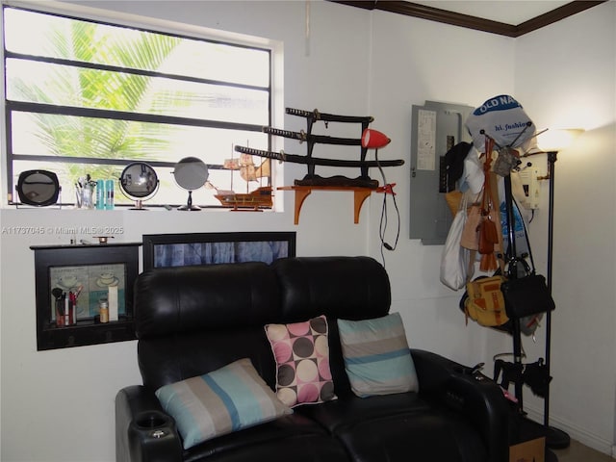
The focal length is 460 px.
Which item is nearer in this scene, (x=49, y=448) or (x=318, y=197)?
(x=49, y=448)

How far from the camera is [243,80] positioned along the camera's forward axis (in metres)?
3.06

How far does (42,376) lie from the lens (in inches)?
92.2

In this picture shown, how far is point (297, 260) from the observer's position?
266cm

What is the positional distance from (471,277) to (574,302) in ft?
2.25

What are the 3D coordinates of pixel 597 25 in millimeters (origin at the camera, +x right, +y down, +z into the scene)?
(1912, -1359, 3025)

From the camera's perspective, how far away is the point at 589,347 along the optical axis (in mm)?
3039

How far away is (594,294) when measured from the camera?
3.02 meters

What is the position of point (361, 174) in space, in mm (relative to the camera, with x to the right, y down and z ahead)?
(360, -379, 3080)

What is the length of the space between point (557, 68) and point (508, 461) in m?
2.67

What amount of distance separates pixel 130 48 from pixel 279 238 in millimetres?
1451

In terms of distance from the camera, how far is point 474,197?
10.4 ft

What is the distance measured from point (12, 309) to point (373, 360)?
185 cm

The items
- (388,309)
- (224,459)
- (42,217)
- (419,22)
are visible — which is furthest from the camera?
(419,22)

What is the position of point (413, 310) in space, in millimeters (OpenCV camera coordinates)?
(769, 579, 3338)

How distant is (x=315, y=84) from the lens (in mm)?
3014

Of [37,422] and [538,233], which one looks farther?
[538,233]

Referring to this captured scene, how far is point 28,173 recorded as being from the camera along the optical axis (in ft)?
7.66

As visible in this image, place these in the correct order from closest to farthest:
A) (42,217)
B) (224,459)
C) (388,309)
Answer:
(224,459) < (42,217) < (388,309)

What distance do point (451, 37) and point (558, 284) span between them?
1971 millimetres

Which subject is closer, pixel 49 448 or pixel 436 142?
pixel 49 448

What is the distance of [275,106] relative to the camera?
3059 millimetres

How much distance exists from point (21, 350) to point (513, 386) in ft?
11.0
